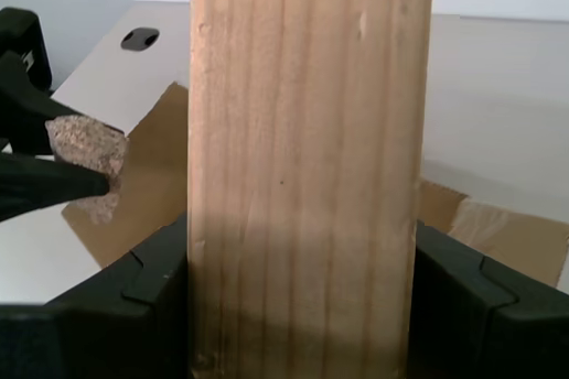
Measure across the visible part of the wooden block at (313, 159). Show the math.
True span ~ 3.8 cm
Endpoints: (190, 157), (419, 161)
Span in the image = sqrt((419 - 190)**2 + (161 - 157)**2) = 229 px
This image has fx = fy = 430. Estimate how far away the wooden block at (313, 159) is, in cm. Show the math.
Depth = focal length * true span / span in the image = 430 * 3.8 / 229 = 7.1 cm
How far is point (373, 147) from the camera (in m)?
0.068
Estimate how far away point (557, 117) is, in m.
0.415
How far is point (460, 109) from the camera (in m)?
0.463
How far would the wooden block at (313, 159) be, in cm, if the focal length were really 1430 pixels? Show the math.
Depth = focal length * true span / span in the image = 1430 * 3.8 / 229 = 23.7 cm
